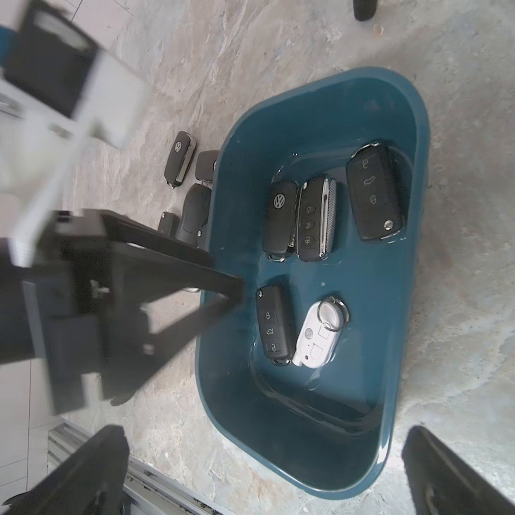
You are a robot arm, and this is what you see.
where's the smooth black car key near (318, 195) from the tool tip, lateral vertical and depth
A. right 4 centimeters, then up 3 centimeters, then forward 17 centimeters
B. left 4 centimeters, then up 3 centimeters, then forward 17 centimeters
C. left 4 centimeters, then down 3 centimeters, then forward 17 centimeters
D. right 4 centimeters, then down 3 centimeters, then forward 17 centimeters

A

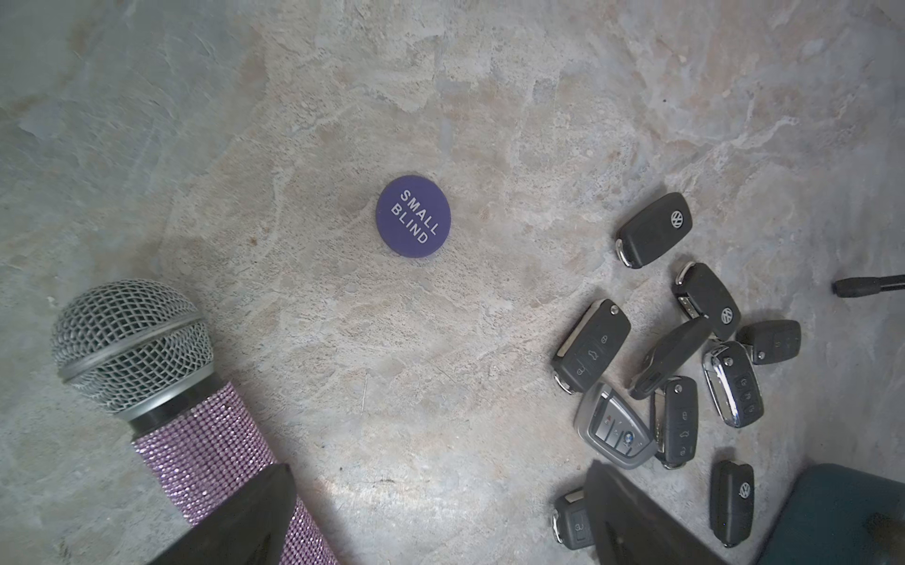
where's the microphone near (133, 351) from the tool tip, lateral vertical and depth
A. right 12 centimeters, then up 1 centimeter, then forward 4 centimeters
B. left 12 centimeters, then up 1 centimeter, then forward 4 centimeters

B

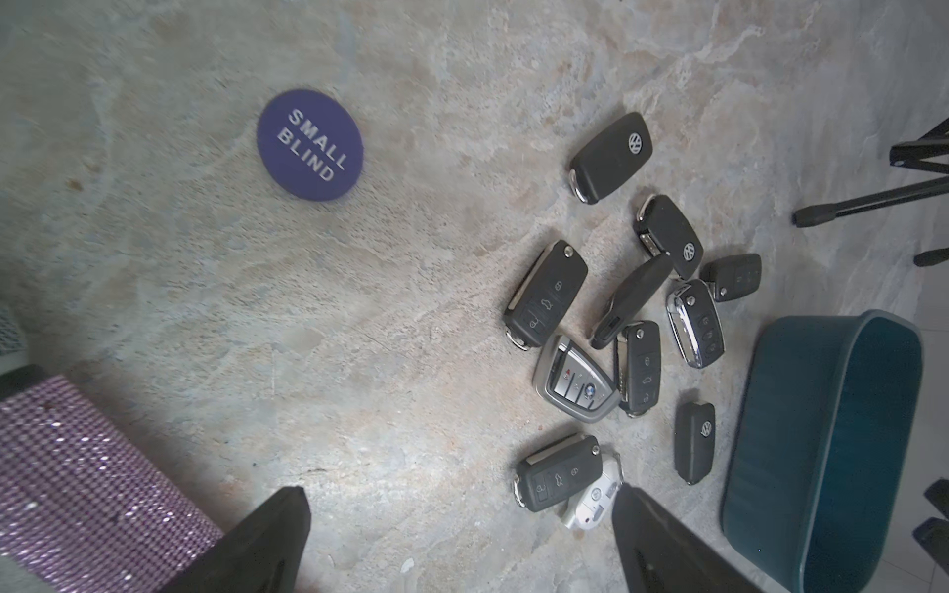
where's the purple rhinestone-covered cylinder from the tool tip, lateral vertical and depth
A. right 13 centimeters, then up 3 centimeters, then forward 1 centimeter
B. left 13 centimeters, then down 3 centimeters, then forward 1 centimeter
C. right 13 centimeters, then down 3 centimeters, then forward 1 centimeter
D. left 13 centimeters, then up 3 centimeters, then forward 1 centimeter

B

